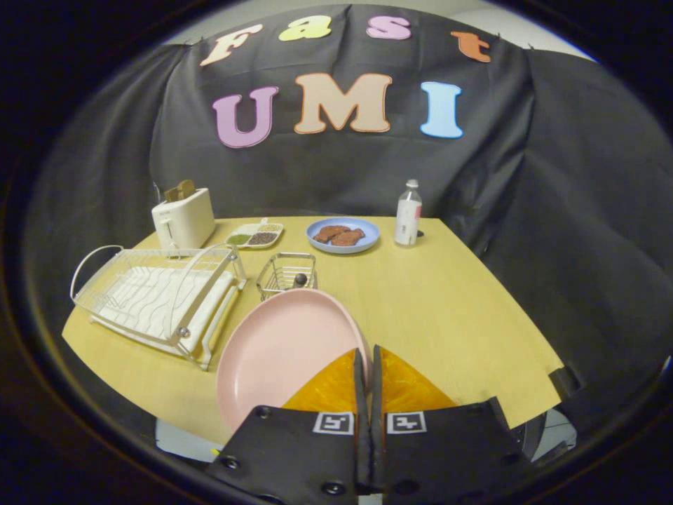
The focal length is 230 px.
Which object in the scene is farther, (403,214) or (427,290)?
(403,214)

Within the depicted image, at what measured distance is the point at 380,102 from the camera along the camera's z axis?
654mm

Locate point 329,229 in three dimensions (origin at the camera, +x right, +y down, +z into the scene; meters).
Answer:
(-0.020, -0.077, 0.654)

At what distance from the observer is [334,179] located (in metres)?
0.835

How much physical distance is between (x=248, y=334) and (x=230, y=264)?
0.998ft

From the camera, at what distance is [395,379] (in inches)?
3.76

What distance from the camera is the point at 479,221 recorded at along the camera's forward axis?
789 mm

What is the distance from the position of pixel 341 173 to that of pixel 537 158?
31.54 inches

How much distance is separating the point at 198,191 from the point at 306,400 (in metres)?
0.786

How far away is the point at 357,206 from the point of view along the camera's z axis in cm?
86.8

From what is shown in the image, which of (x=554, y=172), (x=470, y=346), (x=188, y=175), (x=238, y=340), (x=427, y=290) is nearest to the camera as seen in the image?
(x=238, y=340)

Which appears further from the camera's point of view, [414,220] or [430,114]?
[430,114]

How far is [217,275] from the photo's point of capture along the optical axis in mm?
348

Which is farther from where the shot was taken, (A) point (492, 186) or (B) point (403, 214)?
(A) point (492, 186)

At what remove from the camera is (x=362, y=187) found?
0.835 metres

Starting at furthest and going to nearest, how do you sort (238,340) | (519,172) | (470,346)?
1. (519,172)
2. (470,346)
3. (238,340)

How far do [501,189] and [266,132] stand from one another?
0.949 m

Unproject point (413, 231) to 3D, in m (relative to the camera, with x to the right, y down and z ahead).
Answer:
(0.192, -0.064, 0.557)

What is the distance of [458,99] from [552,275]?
85.7 centimetres

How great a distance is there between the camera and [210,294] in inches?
15.91

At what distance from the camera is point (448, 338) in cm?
31.9

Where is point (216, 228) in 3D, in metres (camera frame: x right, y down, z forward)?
(-0.433, -0.102, 0.747)

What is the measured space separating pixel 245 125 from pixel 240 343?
890 mm
